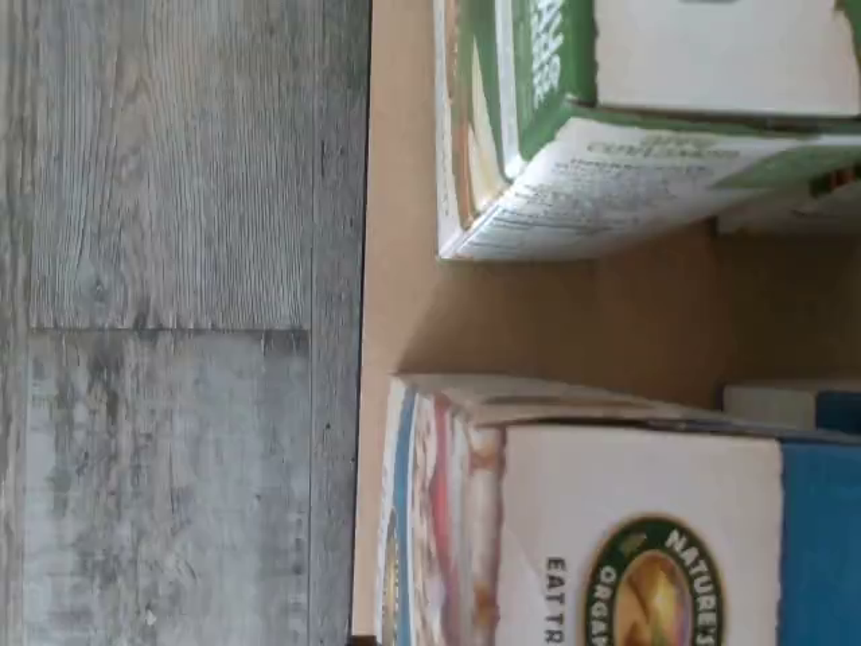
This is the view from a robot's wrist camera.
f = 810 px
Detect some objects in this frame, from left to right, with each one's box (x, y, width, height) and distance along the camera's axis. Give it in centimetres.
white blue cereal box: [377, 375, 484, 271], 11.6 cm
green white cereal box: [435, 0, 426, 260], 12.7 cm

